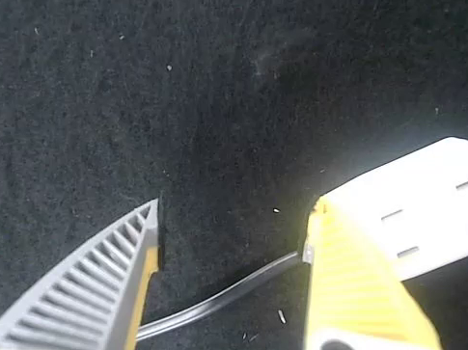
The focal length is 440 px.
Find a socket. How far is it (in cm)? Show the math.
Location: (436, 201)
Endpoints: (403, 157), (446, 264)
Span in pixels = sqrt((446 - 403)^2 + (264 - 157)^2) = 115 px
Real span: about 3.2 cm
Depth = focal length * real span / span in pixels = 440 * 3.2 / 115 = 12.2 cm
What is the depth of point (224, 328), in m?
0.15
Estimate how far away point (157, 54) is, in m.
0.14
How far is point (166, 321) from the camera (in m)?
0.15
